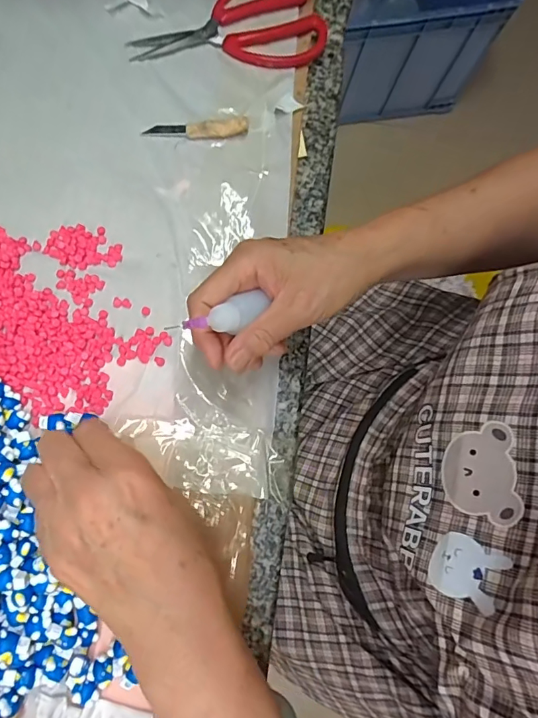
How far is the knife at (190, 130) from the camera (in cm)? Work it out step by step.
Edges: (142, 135), (248, 119)
Actual size parallel to the image plane ≈ 8.6 cm
Size in pixels = √((248 - 142)² + (135 - 119)²) = 107 px
Focal length ≈ 450 px
Distance from the camera = focal length × actual size / size in pixels = 450 × 8.6 / 107 = 36.2 cm
